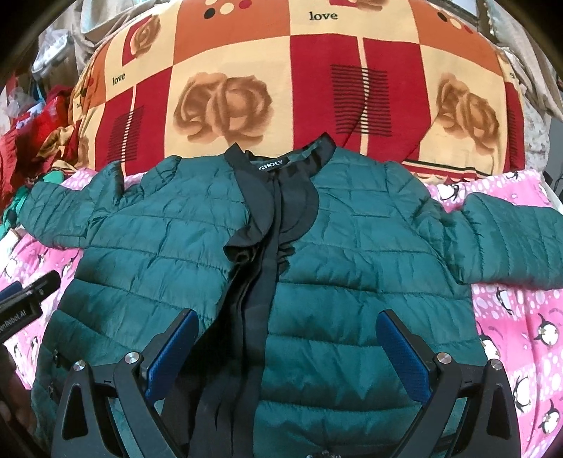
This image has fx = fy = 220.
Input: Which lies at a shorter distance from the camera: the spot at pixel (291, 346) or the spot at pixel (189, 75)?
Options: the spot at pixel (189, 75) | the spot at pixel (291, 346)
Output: the spot at pixel (291, 346)
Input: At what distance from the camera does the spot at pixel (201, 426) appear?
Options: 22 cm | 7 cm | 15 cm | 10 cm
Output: 10 cm
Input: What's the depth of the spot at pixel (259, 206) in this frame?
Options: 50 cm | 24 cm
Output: 24 cm
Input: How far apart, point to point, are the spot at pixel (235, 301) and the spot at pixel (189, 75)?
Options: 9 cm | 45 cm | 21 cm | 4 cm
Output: 45 cm
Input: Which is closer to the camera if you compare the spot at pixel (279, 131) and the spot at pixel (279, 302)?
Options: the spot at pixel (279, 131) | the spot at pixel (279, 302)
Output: the spot at pixel (279, 302)
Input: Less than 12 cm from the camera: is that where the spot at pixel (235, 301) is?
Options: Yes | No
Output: No
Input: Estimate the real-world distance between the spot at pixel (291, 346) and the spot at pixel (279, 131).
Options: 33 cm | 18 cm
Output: 33 cm
